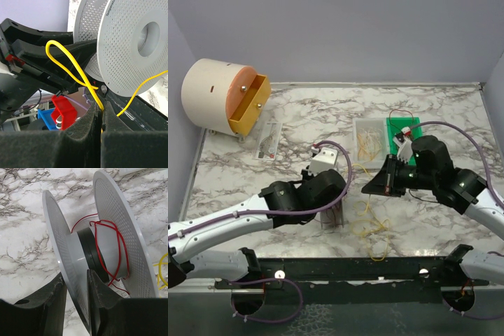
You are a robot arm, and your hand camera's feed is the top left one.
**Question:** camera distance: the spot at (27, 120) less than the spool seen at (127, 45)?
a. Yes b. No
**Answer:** b

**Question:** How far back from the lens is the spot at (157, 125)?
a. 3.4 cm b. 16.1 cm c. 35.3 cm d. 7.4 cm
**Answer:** c

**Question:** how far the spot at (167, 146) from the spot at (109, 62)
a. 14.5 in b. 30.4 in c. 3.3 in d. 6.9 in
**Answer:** d

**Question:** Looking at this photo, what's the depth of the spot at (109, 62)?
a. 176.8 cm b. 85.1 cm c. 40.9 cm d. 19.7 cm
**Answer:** d

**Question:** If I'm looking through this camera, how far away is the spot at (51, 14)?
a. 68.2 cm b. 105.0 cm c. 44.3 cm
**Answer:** a

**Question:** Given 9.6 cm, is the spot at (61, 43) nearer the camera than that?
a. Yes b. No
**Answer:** b

